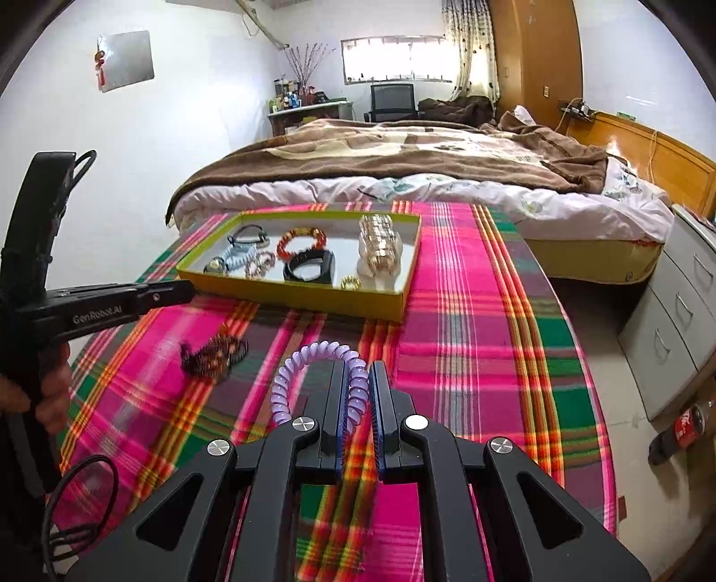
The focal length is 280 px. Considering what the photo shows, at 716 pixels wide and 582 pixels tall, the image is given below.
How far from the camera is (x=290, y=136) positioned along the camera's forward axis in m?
1.078

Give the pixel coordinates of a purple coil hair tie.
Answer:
[313, 358]

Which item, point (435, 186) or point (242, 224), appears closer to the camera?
point (242, 224)

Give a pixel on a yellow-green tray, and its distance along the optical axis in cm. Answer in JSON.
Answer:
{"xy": [309, 298], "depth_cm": 24.6}

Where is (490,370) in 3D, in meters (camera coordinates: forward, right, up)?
(0.188, 0.103, -0.053)

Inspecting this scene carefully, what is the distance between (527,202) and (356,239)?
1.776 feet

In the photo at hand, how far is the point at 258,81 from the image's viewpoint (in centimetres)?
183.4

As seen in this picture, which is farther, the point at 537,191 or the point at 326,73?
the point at 326,73

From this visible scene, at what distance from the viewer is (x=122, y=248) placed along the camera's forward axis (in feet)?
3.379

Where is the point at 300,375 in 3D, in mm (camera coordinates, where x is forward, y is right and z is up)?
(204, -43, -58)

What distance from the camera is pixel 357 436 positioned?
0.535 feet

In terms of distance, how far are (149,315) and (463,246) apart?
0.407 m

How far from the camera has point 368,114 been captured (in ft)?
6.678

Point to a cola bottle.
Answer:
[685,428]

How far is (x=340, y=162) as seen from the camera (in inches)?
33.09

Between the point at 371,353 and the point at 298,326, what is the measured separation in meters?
0.074

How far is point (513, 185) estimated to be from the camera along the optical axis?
642 millimetres

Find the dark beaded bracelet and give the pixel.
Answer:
(214, 353)

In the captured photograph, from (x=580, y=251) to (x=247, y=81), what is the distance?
2633 mm

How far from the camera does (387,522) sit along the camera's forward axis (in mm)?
118

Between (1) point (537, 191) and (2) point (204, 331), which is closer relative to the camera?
(2) point (204, 331)
